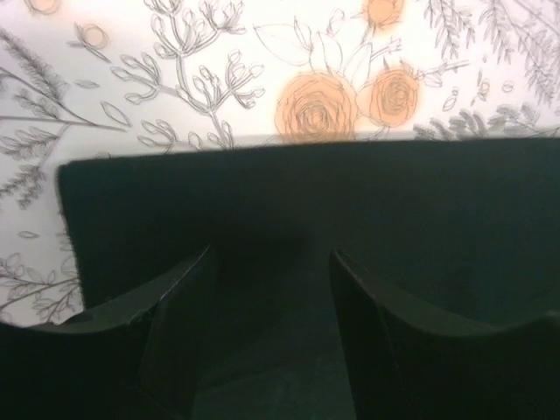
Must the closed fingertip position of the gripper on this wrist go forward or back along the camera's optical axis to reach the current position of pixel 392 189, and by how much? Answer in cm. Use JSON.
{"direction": "forward", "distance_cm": 2.5}

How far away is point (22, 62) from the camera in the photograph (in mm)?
111

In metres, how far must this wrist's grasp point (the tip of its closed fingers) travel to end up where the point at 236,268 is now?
0.02

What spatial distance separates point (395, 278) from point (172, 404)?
0.458 feet

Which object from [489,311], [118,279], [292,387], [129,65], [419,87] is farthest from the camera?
[489,311]

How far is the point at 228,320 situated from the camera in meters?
0.16

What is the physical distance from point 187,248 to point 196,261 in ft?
0.09

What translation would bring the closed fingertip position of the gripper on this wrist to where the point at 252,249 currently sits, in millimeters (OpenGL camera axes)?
(-8, 1, -8)

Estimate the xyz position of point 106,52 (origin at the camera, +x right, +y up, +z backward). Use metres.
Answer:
(-0.058, 0.056, -0.117)

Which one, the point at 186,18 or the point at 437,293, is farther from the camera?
the point at 437,293

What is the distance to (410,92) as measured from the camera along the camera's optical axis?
0.531ft

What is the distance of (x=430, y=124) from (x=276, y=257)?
0.334ft

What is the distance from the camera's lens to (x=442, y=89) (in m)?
0.17

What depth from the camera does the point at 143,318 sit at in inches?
2.88

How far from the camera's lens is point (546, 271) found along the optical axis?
24.0 centimetres

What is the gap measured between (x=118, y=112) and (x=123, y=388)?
97 millimetres

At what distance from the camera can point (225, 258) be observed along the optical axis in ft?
0.51

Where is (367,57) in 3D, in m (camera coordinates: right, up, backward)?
(0.042, 0.068, -0.149)

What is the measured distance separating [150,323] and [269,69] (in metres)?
0.11

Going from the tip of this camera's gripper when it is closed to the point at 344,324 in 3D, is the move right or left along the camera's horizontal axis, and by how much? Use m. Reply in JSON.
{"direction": "right", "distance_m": 0.026}

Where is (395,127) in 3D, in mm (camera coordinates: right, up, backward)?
(59, 41, -165)

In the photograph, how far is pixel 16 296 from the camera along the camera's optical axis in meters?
0.13

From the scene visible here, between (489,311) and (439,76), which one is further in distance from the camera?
(489,311)

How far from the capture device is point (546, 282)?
24.3cm

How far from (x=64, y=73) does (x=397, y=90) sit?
137mm

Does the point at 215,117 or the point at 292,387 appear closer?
the point at 215,117

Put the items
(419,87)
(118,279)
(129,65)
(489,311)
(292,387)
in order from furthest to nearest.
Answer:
(489,311), (292,387), (419,87), (118,279), (129,65)
